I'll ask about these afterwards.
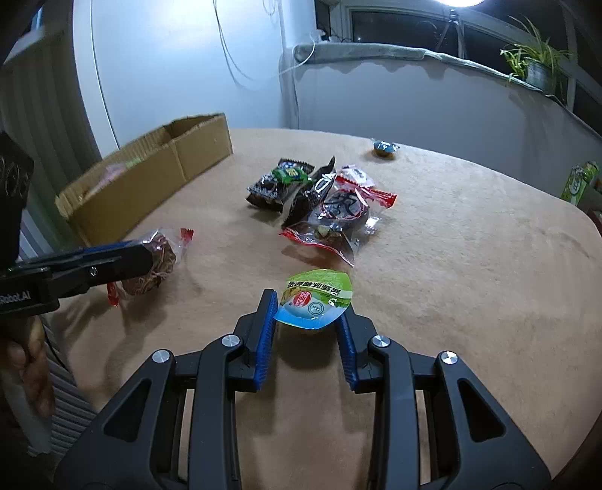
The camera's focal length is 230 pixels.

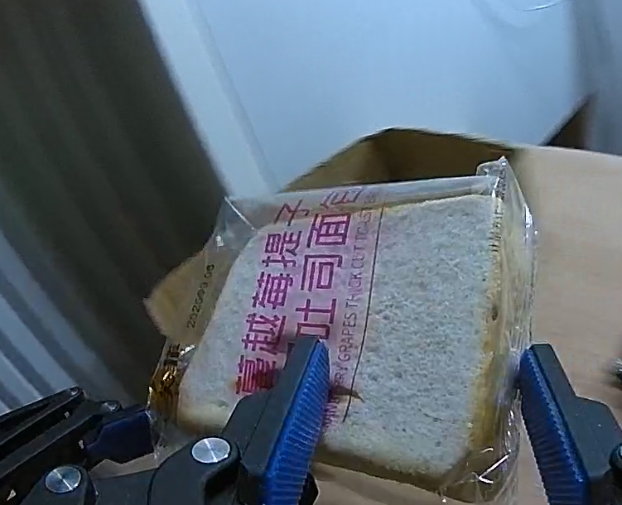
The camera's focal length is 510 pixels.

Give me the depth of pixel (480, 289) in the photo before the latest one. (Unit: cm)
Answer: Its depth is about 12.8 cm.
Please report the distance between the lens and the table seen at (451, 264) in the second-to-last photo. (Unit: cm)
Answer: 14.9 cm or so.
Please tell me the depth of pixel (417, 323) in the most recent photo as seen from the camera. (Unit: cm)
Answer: About 12.3 cm from the camera.
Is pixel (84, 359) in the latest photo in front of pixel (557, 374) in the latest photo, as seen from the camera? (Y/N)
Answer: N
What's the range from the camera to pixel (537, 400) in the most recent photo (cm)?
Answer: Around 10.2 cm.
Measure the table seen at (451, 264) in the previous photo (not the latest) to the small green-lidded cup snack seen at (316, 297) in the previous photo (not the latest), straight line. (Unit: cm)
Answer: Just about 11.5 cm.
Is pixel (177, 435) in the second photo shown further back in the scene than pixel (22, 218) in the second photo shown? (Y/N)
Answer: N
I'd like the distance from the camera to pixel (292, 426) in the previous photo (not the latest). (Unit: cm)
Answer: It's about 8.5 cm away.
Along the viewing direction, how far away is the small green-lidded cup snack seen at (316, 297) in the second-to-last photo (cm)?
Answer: It's about 10.7 cm away.
